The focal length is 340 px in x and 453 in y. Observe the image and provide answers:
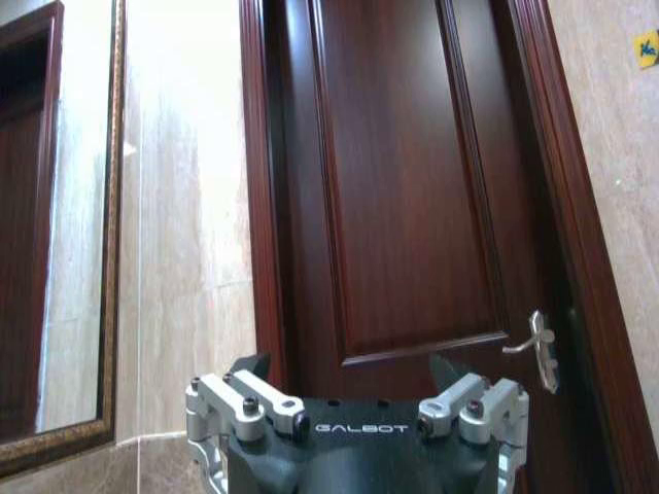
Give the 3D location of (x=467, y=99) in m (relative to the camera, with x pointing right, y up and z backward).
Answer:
(0.391, 0.330, -0.972)

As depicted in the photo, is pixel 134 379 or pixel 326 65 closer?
pixel 134 379

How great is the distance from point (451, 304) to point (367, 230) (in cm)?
28.3

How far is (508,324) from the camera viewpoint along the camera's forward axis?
85.6 cm

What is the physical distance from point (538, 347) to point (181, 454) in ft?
3.087

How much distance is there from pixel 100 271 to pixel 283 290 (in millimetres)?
510

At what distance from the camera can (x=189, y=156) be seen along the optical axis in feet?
3.550

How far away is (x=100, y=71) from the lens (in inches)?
46.87

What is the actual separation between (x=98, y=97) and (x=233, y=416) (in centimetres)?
137.1

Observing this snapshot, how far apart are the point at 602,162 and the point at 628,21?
0.276 m

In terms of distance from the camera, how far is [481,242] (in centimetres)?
90.5

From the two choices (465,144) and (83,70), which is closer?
(465,144)

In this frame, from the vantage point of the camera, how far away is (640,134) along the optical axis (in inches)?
29.93

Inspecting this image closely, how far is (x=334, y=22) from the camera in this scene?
1.131 meters

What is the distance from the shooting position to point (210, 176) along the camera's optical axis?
1.049m

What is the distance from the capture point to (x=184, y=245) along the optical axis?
40.47 inches

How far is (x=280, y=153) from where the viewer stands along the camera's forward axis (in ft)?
3.439

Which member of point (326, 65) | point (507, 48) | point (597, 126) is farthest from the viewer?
point (326, 65)

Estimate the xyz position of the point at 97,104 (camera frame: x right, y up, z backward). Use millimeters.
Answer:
(-830, 384, -1167)

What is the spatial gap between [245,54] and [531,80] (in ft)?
2.717

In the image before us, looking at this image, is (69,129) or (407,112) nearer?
(407,112)

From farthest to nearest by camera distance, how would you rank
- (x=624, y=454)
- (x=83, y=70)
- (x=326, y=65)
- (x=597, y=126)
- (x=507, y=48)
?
1. (x=83, y=70)
2. (x=326, y=65)
3. (x=507, y=48)
4. (x=597, y=126)
5. (x=624, y=454)

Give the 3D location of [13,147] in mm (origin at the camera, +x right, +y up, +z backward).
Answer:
(-1344, 323, -1401)
